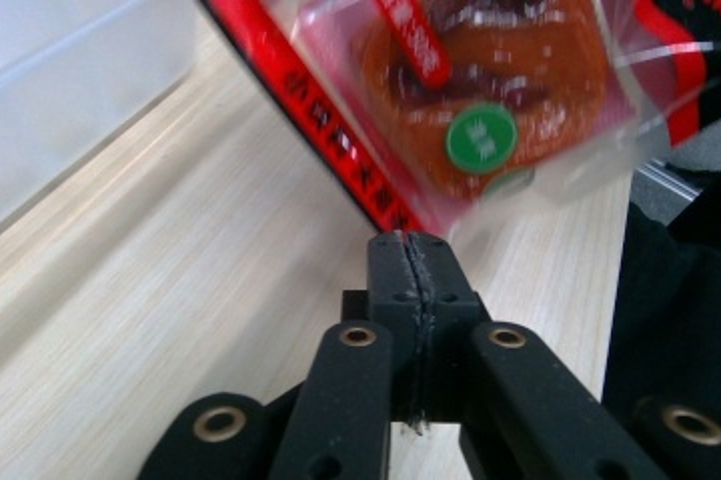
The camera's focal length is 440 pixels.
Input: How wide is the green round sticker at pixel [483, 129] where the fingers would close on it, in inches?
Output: 0.7
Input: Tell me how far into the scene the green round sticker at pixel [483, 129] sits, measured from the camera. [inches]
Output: 4.7
